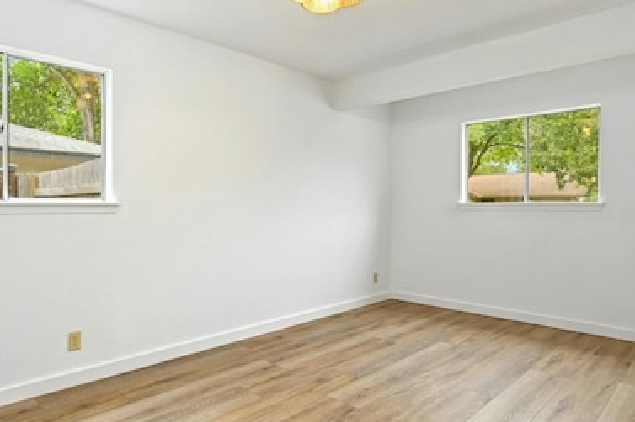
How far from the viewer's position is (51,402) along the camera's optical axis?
2435mm

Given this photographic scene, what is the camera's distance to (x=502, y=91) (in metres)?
4.79

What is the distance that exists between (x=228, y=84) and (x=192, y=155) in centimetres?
72

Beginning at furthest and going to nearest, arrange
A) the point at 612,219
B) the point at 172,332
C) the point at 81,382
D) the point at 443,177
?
the point at 443,177 > the point at 612,219 > the point at 172,332 > the point at 81,382

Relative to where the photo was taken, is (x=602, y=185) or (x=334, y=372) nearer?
(x=334, y=372)

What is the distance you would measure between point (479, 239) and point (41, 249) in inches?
163

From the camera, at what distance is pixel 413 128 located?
546cm

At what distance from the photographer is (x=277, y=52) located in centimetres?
385

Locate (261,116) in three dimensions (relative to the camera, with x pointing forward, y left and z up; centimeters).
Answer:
(399, 53, 85)

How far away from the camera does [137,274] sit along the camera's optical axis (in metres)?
3.02

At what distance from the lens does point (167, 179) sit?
3209 mm

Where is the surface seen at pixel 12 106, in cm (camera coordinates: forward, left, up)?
(241, 182, 62)

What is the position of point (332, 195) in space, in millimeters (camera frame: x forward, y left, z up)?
(4822, -121, 165)

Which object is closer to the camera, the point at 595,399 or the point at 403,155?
the point at 595,399

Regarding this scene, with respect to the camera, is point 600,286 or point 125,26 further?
point 600,286

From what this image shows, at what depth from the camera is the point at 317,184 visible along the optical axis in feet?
15.2

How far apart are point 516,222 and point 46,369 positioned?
14.1ft

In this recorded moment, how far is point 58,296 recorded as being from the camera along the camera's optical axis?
2590 millimetres

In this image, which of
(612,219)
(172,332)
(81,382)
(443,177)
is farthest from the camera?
(443,177)

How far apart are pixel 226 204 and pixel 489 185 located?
2.87m

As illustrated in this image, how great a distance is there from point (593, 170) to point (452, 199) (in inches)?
50.2

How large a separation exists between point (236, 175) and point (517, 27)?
2.39 metres

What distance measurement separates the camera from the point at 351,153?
199 inches
